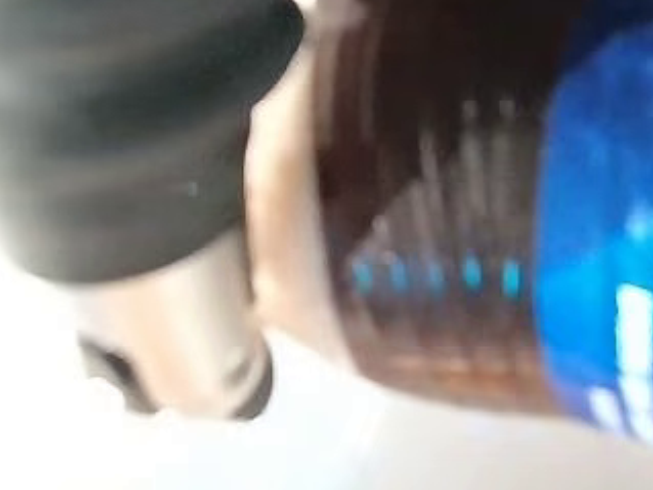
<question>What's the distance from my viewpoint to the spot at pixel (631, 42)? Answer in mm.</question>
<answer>58</answer>
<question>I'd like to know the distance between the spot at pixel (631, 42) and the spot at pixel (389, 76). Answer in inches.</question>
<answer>1.0</answer>
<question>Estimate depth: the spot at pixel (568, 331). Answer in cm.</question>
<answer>6.5</answer>
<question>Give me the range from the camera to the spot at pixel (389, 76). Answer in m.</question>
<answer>0.071</answer>
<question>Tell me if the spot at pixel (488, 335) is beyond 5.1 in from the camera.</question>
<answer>no</answer>
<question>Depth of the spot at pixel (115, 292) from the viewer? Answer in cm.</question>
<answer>7.2</answer>
